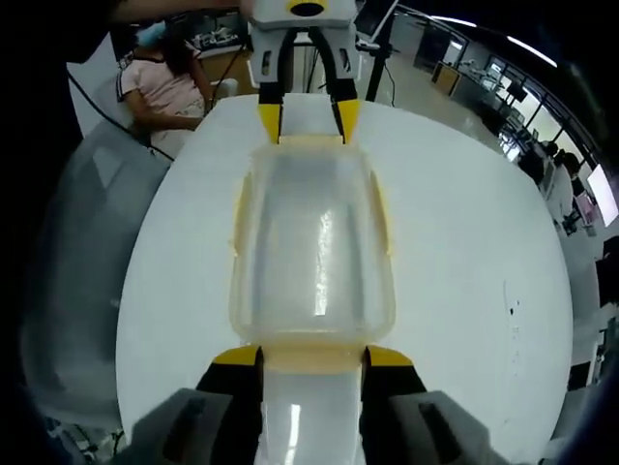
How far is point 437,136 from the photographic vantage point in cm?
36.3

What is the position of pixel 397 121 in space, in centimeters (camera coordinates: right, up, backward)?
(19.7, 29.0, -36.3)

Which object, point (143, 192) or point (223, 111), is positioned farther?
point (223, 111)

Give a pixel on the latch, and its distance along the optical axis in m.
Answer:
(311, 356), 0.109 m

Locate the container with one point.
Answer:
[311, 242]

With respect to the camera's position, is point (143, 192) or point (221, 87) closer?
point (143, 192)

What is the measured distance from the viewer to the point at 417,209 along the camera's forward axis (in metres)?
0.258

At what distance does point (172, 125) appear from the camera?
569mm

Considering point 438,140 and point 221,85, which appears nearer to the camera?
point 438,140

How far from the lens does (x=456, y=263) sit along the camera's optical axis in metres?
0.228

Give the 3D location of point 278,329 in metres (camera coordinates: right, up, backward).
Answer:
(-0.027, -0.066, -0.157)

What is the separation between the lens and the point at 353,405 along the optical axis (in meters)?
0.158

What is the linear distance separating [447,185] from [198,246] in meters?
0.399

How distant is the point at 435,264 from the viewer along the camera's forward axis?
0.225 metres

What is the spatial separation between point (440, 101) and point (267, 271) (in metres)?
4.153

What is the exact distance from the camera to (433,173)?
297 mm

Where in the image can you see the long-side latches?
(237, 223)

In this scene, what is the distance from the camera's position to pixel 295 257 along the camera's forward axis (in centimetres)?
18.1

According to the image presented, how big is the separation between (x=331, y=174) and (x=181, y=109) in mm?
838

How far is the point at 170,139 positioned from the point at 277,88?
2.390 feet
